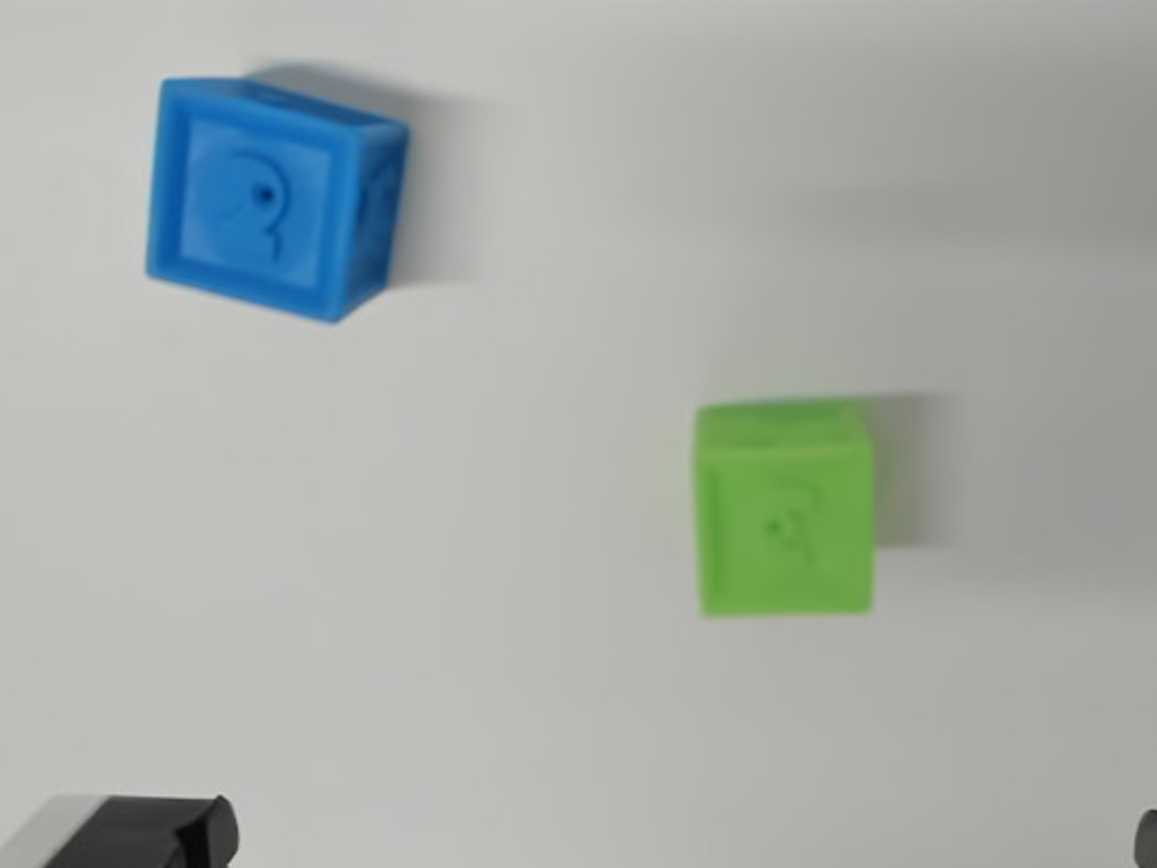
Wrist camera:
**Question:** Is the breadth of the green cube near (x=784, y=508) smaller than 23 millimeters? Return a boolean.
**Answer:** false

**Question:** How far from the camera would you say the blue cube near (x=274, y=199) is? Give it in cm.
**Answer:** around 30.9 centimeters

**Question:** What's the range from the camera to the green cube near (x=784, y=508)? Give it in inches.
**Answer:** around 13.2 inches

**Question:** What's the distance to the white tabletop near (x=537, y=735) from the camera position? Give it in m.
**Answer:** around 0.423 meters

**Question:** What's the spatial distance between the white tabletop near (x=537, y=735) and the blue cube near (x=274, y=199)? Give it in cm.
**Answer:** around 20.9 centimeters

